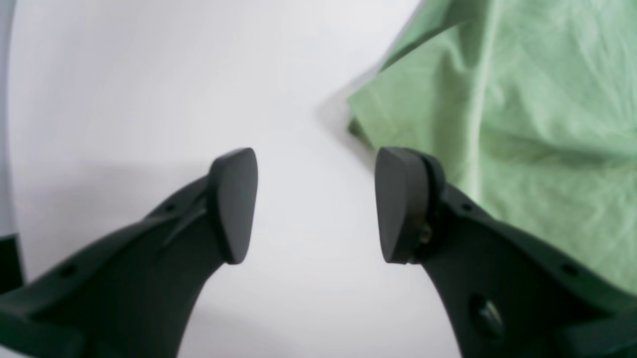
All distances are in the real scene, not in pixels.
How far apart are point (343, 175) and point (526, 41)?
0.512 feet

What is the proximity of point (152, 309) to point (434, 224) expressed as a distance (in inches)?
3.10

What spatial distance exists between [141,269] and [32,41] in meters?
0.35

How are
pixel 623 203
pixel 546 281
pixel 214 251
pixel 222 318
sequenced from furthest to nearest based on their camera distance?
pixel 222 318 > pixel 623 203 > pixel 214 251 > pixel 546 281

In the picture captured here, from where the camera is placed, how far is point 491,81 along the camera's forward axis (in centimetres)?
18.7

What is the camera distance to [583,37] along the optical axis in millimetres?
176

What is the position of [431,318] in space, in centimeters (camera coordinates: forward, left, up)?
(20.5, -8.2, -10.4)

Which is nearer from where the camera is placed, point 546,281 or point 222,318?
point 546,281

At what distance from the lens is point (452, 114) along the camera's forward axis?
18.4 cm

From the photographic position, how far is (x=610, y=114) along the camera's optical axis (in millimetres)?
176

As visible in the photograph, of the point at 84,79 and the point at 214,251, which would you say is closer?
the point at 214,251

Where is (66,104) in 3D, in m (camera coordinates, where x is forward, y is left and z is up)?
(0.254, 0.245, 0.074)

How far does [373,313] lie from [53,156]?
33.1 cm

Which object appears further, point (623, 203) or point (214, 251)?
point (623, 203)

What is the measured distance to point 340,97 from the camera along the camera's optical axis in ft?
0.68

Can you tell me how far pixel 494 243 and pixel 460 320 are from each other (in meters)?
0.03

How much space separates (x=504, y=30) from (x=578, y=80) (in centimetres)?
5.9

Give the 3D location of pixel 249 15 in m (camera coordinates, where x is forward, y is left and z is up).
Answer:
(0.217, 0.060, 0.134)

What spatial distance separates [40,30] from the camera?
0.26 meters

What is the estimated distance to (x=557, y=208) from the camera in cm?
18.5

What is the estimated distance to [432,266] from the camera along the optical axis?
0.09 m

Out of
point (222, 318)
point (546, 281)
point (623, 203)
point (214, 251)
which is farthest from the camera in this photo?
point (222, 318)

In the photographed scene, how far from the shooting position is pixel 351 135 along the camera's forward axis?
208mm
